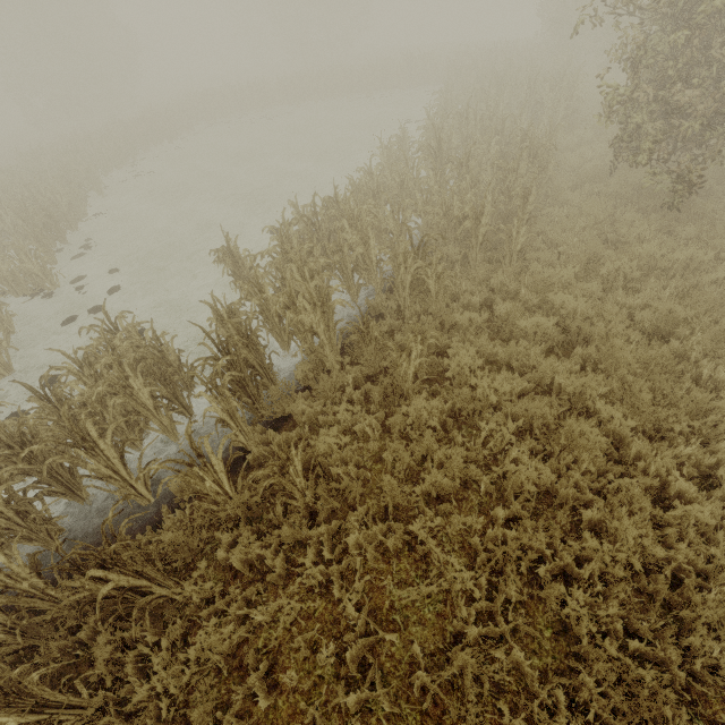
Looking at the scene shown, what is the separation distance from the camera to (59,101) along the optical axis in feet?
101

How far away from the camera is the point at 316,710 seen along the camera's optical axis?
3.43 metres

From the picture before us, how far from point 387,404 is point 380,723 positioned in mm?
3620

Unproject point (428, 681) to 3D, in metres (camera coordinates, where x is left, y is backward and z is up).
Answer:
(-0.58, -3.17, -2.79)

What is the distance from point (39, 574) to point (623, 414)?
23.9 ft

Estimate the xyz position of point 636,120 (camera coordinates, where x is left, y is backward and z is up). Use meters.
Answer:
(-5.57, -7.38, 4.92)

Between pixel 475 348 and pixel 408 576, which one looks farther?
pixel 475 348

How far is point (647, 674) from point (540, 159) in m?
10.1

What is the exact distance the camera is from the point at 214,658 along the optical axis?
3727 mm

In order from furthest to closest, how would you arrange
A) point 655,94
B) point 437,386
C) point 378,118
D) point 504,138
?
point 378,118 > point 504,138 > point 655,94 > point 437,386

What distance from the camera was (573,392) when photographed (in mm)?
5344

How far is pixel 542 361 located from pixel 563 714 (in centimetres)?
423

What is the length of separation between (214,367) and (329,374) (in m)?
2.24

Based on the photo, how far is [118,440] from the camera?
255 inches

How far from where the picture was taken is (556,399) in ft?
17.2

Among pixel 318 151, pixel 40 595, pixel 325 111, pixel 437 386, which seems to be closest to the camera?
pixel 40 595

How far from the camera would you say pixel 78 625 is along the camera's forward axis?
14.0 ft

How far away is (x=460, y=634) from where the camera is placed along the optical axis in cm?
368

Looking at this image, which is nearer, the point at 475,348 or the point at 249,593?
the point at 249,593

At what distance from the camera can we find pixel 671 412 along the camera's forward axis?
4.81 metres

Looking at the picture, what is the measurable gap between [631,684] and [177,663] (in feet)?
13.9

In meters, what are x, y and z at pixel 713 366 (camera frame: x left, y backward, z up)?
(-4.96, -5.13, -0.06)

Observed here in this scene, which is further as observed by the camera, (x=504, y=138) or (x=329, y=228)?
(x=504, y=138)
